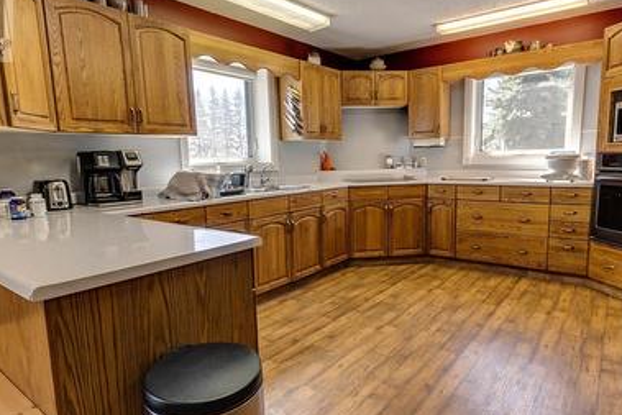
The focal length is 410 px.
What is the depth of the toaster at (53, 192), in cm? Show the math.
Edge pixels: (32, 191), (71, 191)
Real size ≈ 23.2 cm
Apparent size = 71 - 32 = 39 px
Distance = focal length · real size / apparent size = 410 · 23.2 / 39 = 243.9 cm
